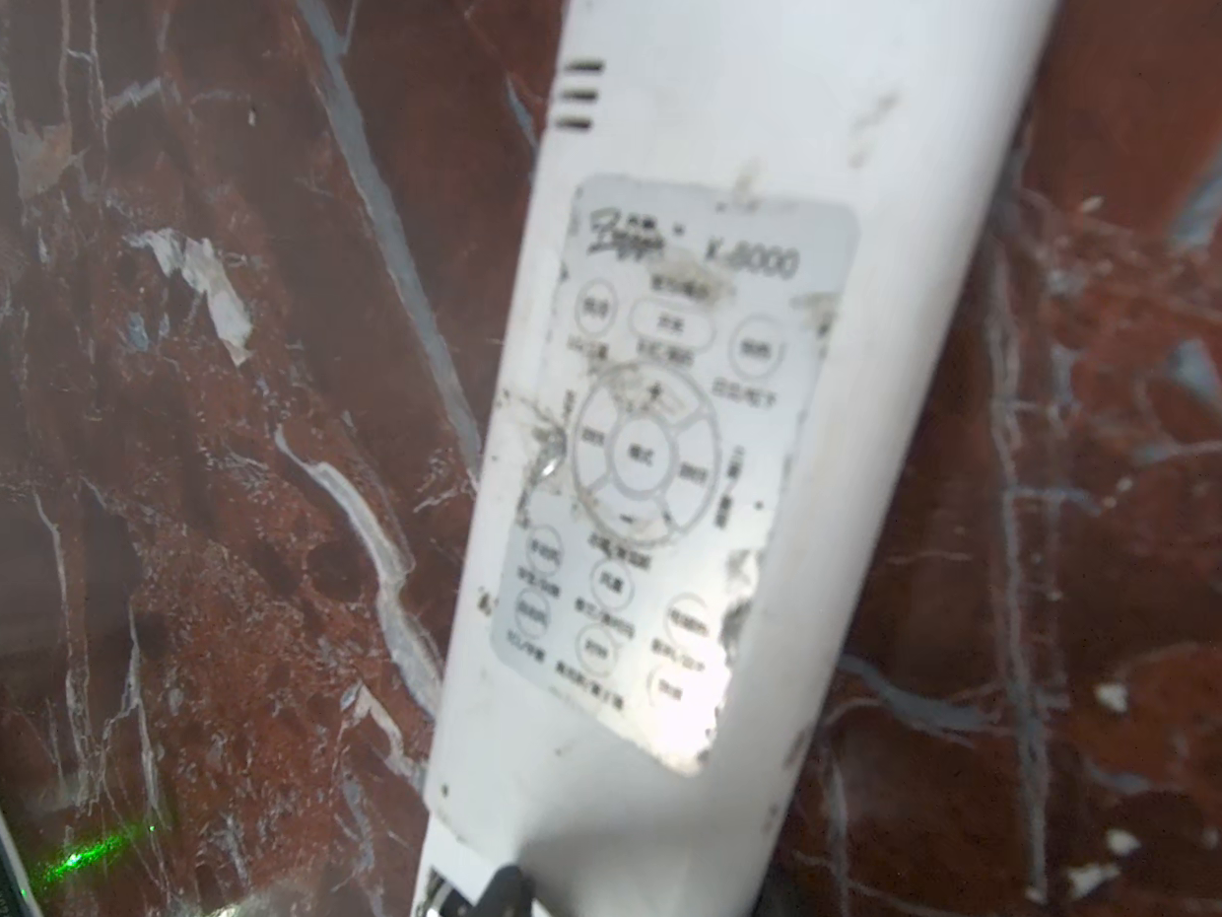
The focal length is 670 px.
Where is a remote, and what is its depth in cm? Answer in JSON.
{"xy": [734, 124], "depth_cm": 7.0}
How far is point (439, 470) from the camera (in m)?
0.122
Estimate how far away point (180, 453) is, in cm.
16.5
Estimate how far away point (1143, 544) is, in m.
0.071
